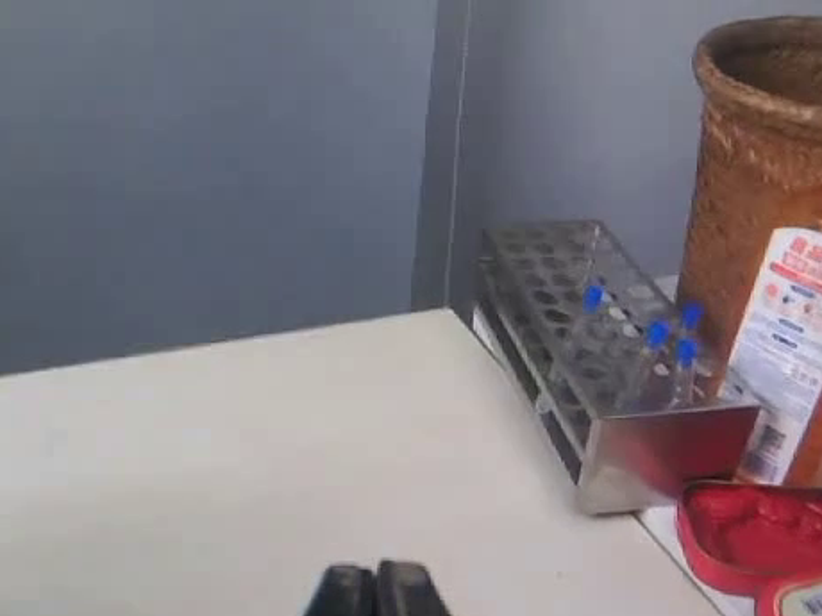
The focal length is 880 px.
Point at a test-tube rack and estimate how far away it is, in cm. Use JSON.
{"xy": [629, 445], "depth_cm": 57.2}
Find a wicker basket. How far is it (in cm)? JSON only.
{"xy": [762, 134], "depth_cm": 60.6}
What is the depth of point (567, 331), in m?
0.636
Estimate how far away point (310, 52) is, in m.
0.971
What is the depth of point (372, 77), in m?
1.020
